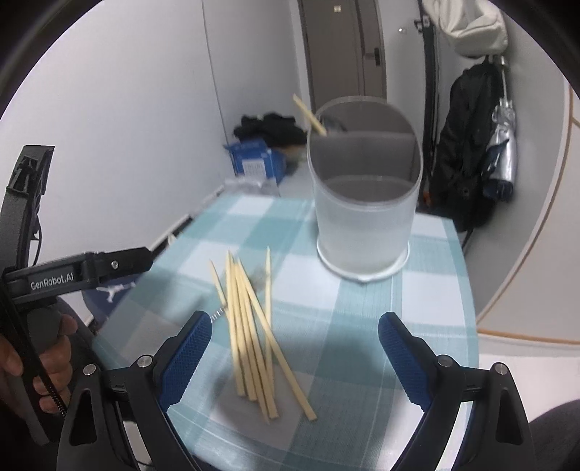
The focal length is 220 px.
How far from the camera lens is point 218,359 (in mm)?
184

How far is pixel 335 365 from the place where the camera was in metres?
0.172

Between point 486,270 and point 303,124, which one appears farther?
point 303,124

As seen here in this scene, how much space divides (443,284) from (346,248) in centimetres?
12.4

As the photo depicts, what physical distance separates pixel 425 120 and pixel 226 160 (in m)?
1.853

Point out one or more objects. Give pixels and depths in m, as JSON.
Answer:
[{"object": "frosted utensil holder", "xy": [364, 217], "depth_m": 0.185}, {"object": "teal checked tablecloth", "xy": [363, 326], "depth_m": 0.196}]

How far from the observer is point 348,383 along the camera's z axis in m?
0.158

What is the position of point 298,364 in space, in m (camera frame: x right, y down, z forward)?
(0.001, 0.097, 0.176)

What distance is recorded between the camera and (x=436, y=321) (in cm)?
18.4

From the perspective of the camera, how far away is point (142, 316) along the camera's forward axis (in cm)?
22.3

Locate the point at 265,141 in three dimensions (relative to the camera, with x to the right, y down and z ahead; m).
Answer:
(-0.184, -0.642, 1.188)

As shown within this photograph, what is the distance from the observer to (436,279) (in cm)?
22.1

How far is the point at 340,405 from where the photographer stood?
5.67 inches

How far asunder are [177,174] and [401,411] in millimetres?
1212

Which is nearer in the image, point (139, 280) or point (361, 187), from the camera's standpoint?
point (361, 187)

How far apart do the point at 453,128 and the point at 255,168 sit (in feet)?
3.945

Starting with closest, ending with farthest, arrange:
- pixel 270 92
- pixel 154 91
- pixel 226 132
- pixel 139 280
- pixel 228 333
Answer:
pixel 228 333 → pixel 139 280 → pixel 154 91 → pixel 226 132 → pixel 270 92

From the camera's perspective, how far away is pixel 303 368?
0.567ft
